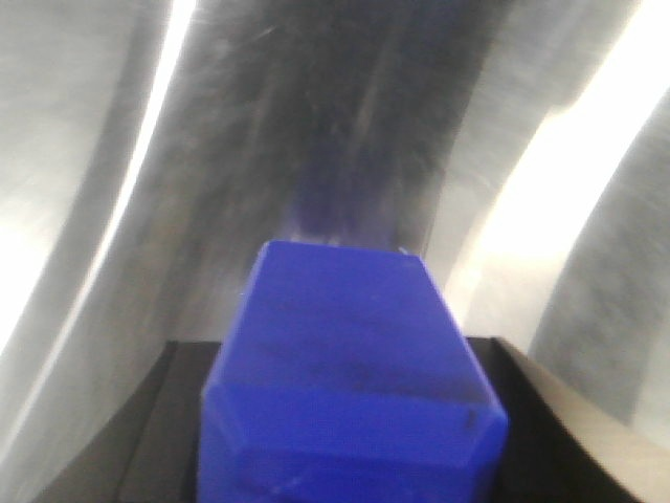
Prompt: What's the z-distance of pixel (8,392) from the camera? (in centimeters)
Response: 17.3

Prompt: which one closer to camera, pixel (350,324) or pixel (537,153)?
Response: pixel (350,324)

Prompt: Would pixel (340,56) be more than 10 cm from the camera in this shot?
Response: Yes.

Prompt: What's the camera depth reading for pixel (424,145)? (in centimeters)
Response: 16.6

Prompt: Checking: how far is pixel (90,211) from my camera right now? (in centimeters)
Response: 16.4

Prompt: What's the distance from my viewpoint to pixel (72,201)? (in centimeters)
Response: 16.4

